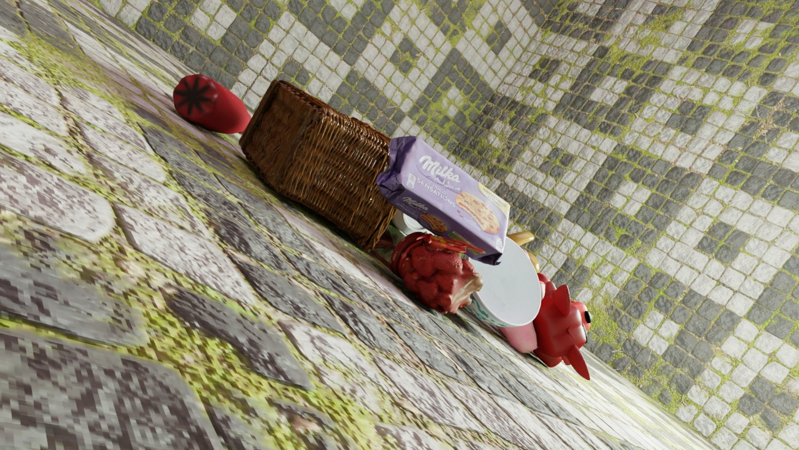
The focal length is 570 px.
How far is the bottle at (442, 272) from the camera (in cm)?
74.4
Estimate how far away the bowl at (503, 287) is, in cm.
85.5
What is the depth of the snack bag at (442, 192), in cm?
77.4
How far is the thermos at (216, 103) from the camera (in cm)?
98.0
